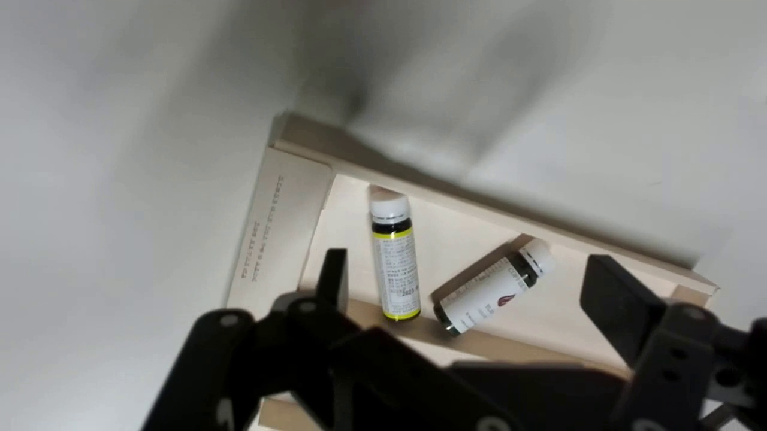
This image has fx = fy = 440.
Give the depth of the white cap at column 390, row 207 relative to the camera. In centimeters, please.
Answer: 25.6
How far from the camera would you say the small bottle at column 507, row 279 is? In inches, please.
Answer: 10.7
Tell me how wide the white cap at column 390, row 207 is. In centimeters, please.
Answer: 2.3
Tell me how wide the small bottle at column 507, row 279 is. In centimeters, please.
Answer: 2.4
